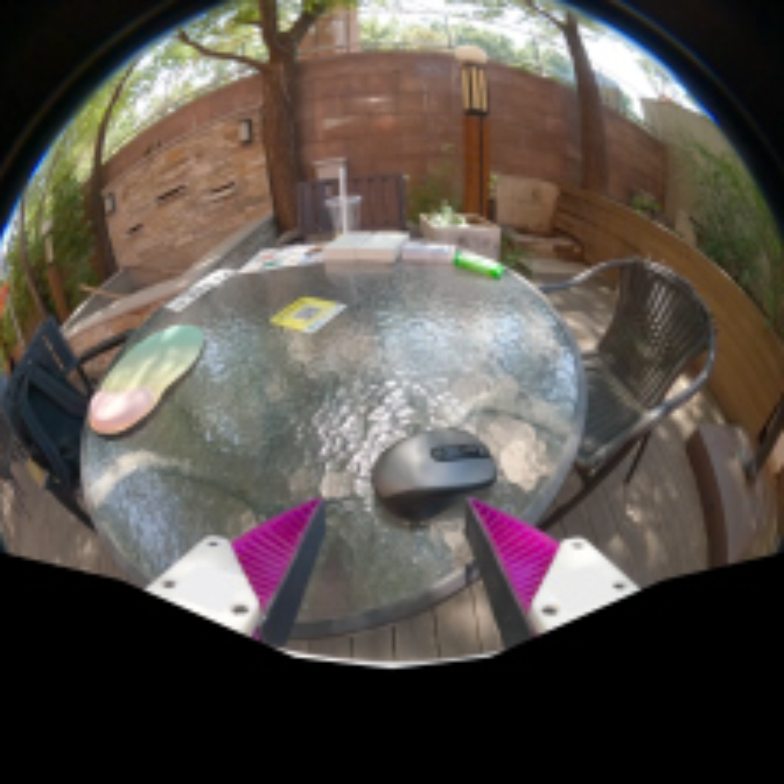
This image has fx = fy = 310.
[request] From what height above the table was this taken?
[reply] It's 21.4 centimetres up.
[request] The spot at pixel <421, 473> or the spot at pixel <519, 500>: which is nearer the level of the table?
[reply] It's the spot at pixel <519, 500>.
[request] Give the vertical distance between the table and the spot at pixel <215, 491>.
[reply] Its height is 0.0 centimetres.
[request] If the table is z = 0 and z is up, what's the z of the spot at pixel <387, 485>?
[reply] Its height is 1.9 centimetres.
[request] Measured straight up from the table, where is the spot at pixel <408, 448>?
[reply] It's 2.8 centimetres up.
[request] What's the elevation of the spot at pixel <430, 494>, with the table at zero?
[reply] It's 2.0 centimetres up.
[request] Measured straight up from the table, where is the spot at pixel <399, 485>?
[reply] It's 2.2 centimetres up.
